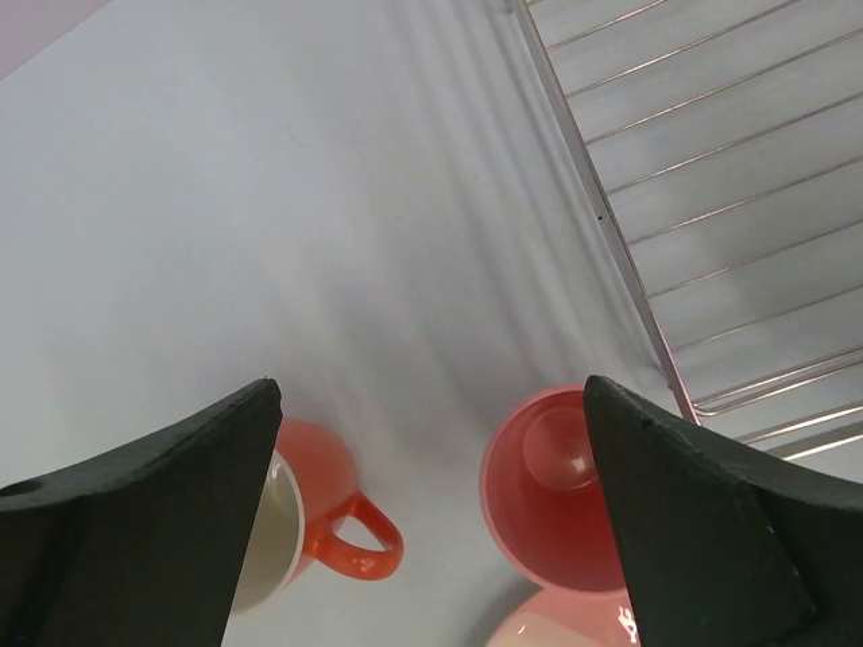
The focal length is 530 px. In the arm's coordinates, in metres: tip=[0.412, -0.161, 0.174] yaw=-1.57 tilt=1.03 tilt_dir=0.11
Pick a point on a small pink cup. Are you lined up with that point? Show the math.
Small pink cup: at (541, 491)
Going straight down, the gripper lands at: (484, 395)
Error right in the image ≈ 0.031 m
Error up in the image ≈ -0.052 m
Image right, in the arm's axes = (cos(yaw), sin(yaw)) = (cos(-1.57), sin(-1.57)) = (0.001, -1.000)
Image up, in the arm's axes = (-sin(yaw), cos(yaw)) = (1.000, 0.001)
Move = error right × image right + error up × image up = 0.031 × (0.001, -1.000) + (-0.052) × (1.000, 0.001) = (-0.052, -0.031) m
Target = tip + move = (0.412, -0.161) + (-0.052, -0.031) = (0.360, -0.192) m
Length of the move = √((-0.052)² + (-0.031)²) = 0.061 m
Lined up (within 0.02 m)? 0.061 ≥ 0.02, so no
